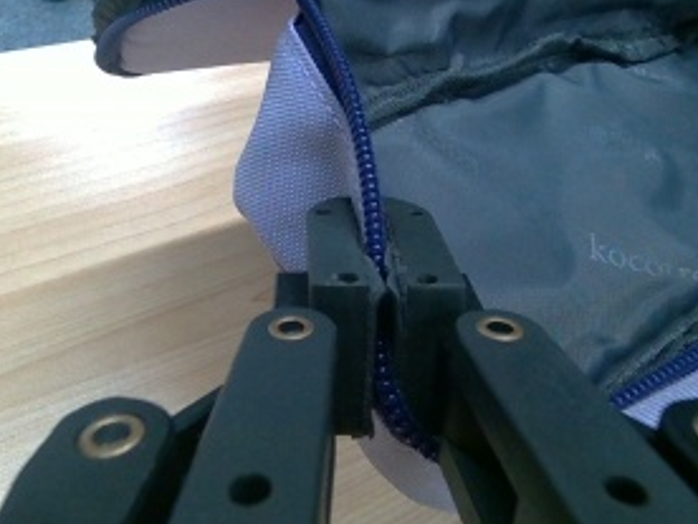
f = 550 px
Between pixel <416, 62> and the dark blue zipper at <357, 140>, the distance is 3.5 inches.
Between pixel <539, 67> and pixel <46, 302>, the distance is 8.6 inches.
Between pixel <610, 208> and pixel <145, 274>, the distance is 7.6 inches.
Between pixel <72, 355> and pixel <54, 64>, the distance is 7.4 inches.
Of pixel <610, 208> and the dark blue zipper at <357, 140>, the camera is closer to the dark blue zipper at <357, 140>.
